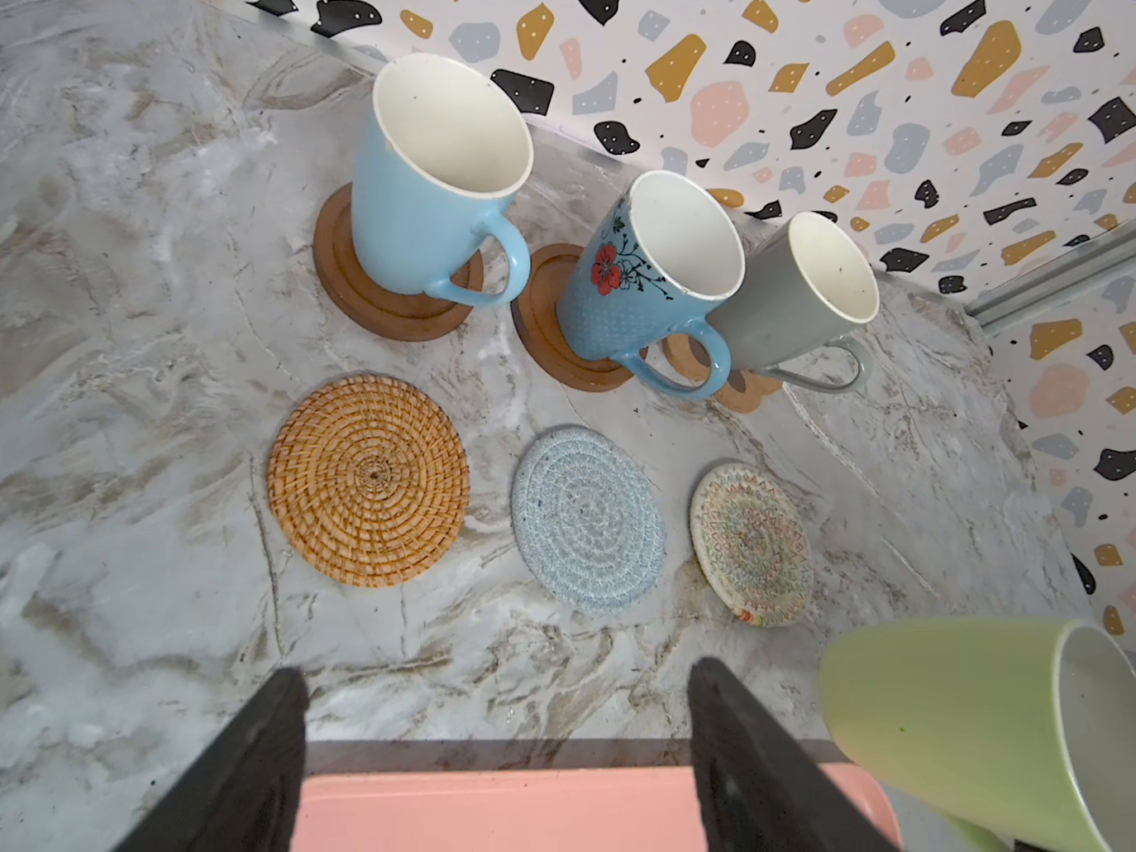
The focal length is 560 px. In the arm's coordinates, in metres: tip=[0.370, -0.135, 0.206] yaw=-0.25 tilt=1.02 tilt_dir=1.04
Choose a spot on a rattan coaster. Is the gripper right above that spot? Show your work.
Rattan coaster: pixel (369, 488)
Spot straight below the gripper: (312, 707)
Gap right in the picture ≈ 0.015 m
Gap up in the picture ≈ 0.095 m
Picture right, in the arm's axes = (cos(yaw), sin(yaw)) = (cos(-0.25), sin(-0.25)) = (0.969, -0.247)
Picture up, in the arm's axes = (-sin(yaw), cos(yaw)) = (0.247, 0.969)
Move = gap right × picture right + gap up × picture up = 0.015 × (0.969, -0.247) + 0.095 × (0.247, 0.969) = (0.038, 0.088) m
New position = tip + move = (0.370, -0.135) + (0.038, 0.088) = (0.408, -0.047) m
Length of the move = √(0.038² + 0.088²) = 0.096 m
Lined up (within 0.02 m)? 0.096 ≥ 0.02, so no
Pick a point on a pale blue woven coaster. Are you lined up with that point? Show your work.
Pale blue woven coaster: pixel (584, 515)
Spot straight below the gripper: (312, 707)
Gap right in the picture ≈ 0.146 m
Gap up in the picture ≈ 0.093 m
Picture right, in the arm's axes = (cos(yaw), sin(yaw)) = (cos(-0.25), sin(-0.25)) = (0.969, -0.247)
Picture up, in the arm's axes = (-sin(yaw), cos(yaw)) = (0.247, 0.969)
Move = gap right × picture right + gap up × picture up = 0.146 × (0.969, -0.247) + 0.093 × (0.247, 0.969) = (0.164, 0.054) m
New position = tip + move = (0.370, -0.135) + (0.164, 0.054) = (0.534, -0.081) m
Length of the move = √(0.164² + 0.054²) = 0.173 m
Lined up (within 0.02 m)? 0.173 ≥ 0.02, so no
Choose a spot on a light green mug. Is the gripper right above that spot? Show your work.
Light green mug: pixel (993, 715)
Spot straight below the gripper: (312, 707)
Gap right in the picture ≈ 0.239 m
Gap up in the picture ≈ -0.006 m
Picture right, in the arm's axes = (cos(yaw), sin(yaw)) = (cos(-0.25), sin(-0.25)) = (0.969, -0.247)
Picture up, in the arm's axes = (-sin(yaw), cos(yaw)) = (0.247, 0.969)
Move = gap right × picture right + gap up × picture up = 0.239 × (0.969, -0.247) + (-0.006) × (0.247, 0.969) = (0.230, -0.065) m
New position = tip + move = (0.370, -0.135) + (0.230, -0.065) = (0.600, -0.200) m
Length of the move = √(0.230² + (-0.065)²) = 0.239 m
Lined up (within 0.02 m)? 0.239 ≥ 0.02, so no
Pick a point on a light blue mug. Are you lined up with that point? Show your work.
Light blue mug: pixel (447, 146)
Spot straight below the gripper: (312, 707)
Gap right in the picture ≈ 0.024 m
Gap up in the picture ≈ 0.257 m
Picture right, in the arm's axes = (cos(yaw), sin(yaw)) = (cos(-0.25), sin(-0.25)) = (0.969, -0.247)
Picture up, in the arm's axes = (-sin(yaw), cos(yaw)) = (0.247, 0.969)
Move = gap right × picture right + gap up × picture up = 0.024 × (0.969, -0.247) + 0.257 × (0.247, 0.969) = (0.087, 0.243) m
New position = tip + move = (0.370, -0.135) + (0.087, 0.243) = (0.457, 0.108) m
Length of the move = √(0.087² + 0.243²) = 0.258 m
Lined up (within 0.02 m)? 0.258 ≥ 0.02, so no
